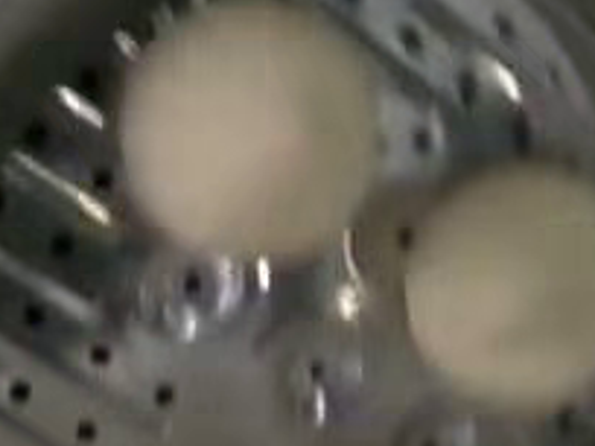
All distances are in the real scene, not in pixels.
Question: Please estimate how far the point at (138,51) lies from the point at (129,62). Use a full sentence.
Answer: The point at (138,51) and the point at (129,62) are 0.004 metres apart.

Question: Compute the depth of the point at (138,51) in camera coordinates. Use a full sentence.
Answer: Looking through the camera, the point at (138,51) is about 0.282 metres away.

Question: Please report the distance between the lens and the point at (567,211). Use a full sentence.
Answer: Looking through the camera, the point at (567,211) is about 0.303 metres away.

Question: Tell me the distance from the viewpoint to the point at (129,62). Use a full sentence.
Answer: Relative to the camera, the point at (129,62) sits at a depth of 0.282 metres.

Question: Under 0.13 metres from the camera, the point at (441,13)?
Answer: no

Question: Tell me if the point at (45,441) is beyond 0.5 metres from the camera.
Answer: no

